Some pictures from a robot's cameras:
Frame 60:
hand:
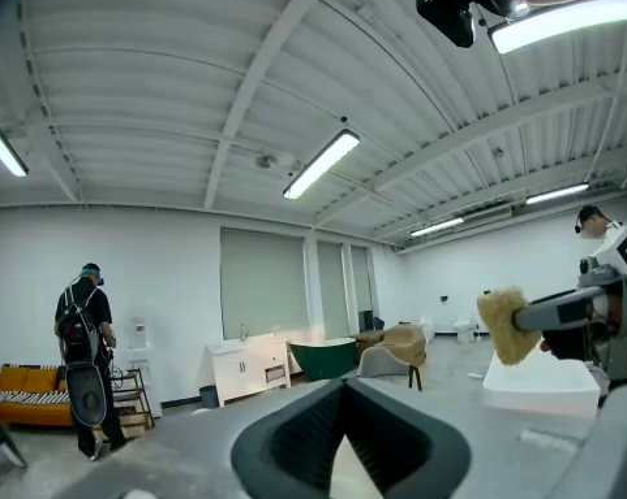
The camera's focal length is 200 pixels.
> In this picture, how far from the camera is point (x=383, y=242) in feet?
Roughly 15.1 feet.
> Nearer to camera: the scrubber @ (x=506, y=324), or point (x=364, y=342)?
The scrubber @ (x=506, y=324).
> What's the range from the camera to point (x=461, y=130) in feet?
Roughly 5.2 feet.
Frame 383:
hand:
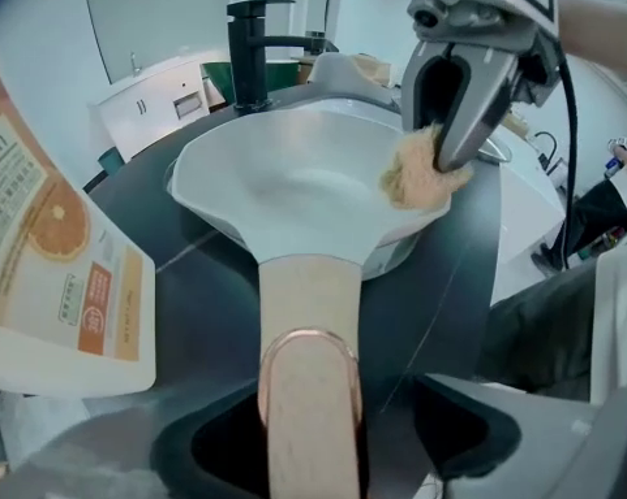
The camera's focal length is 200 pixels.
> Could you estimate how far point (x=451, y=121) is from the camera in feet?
Roughly 0.3 feet.
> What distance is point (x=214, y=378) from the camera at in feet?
Roughly 0.3 feet.
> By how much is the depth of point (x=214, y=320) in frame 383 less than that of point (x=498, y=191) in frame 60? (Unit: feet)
7.3 feet.
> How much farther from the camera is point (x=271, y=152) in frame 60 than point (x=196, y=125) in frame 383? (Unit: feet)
4.8 feet.
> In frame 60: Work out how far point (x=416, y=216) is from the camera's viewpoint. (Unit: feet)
Roughly 11.0 feet.
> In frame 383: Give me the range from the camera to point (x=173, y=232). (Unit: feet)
Roughly 0.5 feet.
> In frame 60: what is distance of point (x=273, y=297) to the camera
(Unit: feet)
Roughly 10.5 feet.
